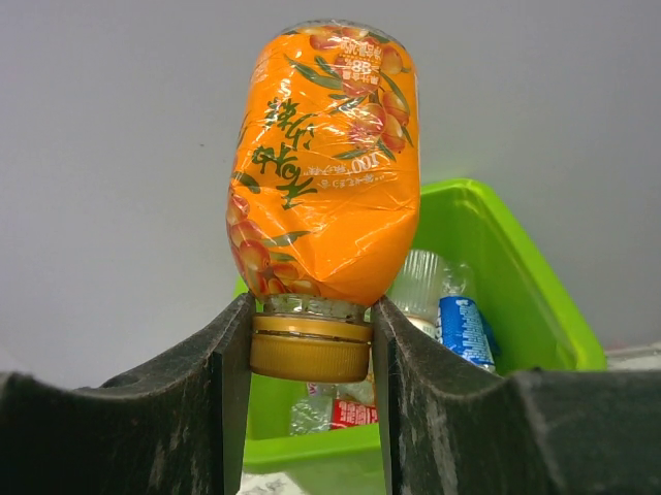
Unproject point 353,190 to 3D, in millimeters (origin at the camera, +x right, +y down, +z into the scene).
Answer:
(7, -20, 132)

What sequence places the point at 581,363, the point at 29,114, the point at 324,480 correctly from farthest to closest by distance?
1. the point at 29,114
2. the point at 324,480
3. the point at 581,363

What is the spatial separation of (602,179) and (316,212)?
1.585ft

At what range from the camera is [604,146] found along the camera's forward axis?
455 millimetres

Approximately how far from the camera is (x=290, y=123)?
0.14 meters

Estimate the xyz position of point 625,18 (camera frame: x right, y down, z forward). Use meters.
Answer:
(0.278, -0.222, 0.382)

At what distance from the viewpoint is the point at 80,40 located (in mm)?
411

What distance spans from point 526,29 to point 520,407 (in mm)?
454

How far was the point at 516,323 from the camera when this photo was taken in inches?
16.08

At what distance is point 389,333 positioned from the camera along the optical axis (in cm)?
10.7

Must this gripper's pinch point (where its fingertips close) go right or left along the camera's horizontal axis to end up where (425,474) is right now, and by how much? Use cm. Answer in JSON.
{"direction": "right", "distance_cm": 2.3}

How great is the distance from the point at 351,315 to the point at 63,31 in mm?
463

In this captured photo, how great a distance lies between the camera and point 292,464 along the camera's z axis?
0.29m

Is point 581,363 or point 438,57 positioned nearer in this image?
point 581,363

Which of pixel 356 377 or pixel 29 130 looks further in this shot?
pixel 29 130

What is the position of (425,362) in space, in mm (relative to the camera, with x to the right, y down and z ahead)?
(19, 23, 83)

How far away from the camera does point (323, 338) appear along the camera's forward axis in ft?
0.40

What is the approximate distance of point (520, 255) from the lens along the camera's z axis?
0.37 meters

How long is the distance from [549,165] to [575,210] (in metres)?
0.08

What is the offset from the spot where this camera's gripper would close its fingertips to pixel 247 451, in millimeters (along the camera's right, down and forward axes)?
(-58, 129, 149)

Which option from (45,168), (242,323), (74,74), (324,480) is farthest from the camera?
(45,168)

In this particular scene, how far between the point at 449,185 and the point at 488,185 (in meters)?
0.05

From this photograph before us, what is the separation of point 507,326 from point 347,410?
19.9 centimetres

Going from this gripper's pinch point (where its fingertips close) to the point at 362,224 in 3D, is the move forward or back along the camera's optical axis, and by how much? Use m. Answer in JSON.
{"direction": "back", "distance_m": 0.018}

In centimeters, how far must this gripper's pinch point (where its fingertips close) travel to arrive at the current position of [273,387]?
29.7

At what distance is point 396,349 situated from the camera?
3.88 inches

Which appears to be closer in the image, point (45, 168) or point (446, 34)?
point (446, 34)
